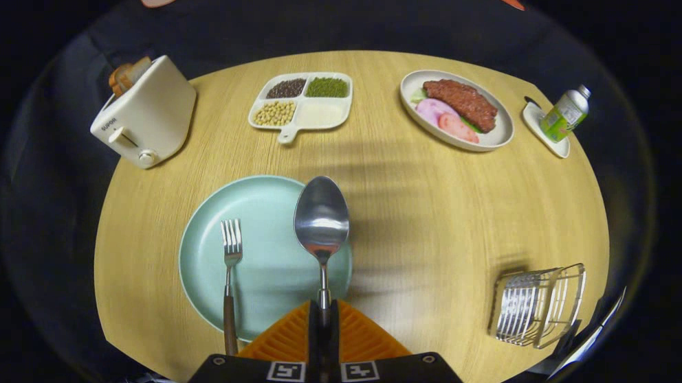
From the lens, the fork near (231, 258) is about 22.8 cm away.
The camera's distance to the surface at (276, 357) comes out to 6.7 cm.
The camera depth at the plate near (202, 258) is 22.7 cm.
The distance between the lens and the spoon near (322, 220) is 15.6 cm.
In this image, the depth of the surface at (201, 353) is roughly 18.1 cm.
The camera's distance to the surface at (447, 267) comes out to 22.5 cm.
